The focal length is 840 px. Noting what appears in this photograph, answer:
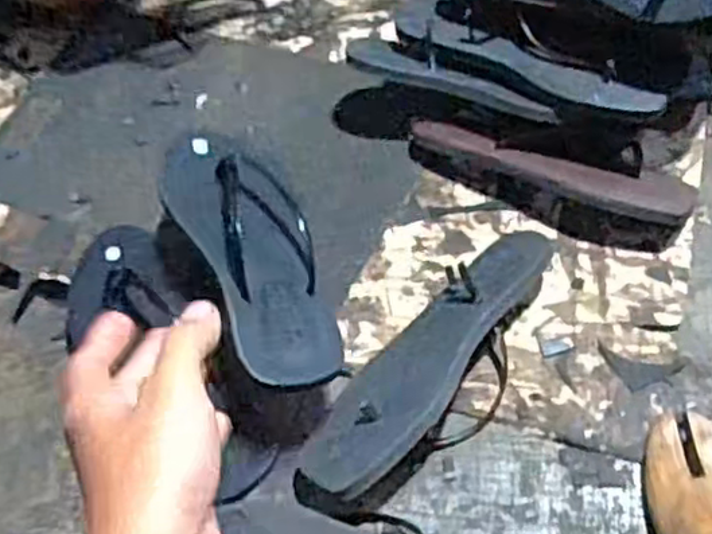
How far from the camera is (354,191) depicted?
77.2 centimetres

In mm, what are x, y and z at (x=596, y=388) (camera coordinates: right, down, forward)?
(189, 96, 634)

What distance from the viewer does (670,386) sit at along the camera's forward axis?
0.63m

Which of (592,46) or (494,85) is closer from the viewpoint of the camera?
(592,46)

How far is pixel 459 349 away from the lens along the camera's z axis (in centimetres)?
61.6

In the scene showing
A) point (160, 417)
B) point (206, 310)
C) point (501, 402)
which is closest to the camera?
point (160, 417)

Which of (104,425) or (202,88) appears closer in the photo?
(104,425)

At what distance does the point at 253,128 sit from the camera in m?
0.84

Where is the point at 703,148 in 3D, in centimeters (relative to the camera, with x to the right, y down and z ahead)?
(33.4, -11.5, 76.0)

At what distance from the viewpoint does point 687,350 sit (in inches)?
25.61

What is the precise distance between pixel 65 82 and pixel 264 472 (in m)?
0.49

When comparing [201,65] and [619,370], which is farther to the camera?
[201,65]

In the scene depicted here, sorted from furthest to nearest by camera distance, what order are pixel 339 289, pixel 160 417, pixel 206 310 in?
pixel 339 289 → pixel 206 310 → pixel 160 417

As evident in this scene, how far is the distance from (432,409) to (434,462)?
0.192 feet

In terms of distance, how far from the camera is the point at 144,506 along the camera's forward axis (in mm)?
329

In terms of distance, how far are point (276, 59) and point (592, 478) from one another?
0.54 metres

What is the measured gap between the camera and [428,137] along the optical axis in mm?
781

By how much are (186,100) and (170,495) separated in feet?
1.99

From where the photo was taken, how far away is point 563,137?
2.365 feet

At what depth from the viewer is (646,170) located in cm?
75.7

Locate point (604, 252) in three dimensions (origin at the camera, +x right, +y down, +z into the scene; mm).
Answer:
(219, -13, 709)

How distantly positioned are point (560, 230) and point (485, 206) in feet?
0.24

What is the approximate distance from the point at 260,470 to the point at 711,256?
417 millimetres
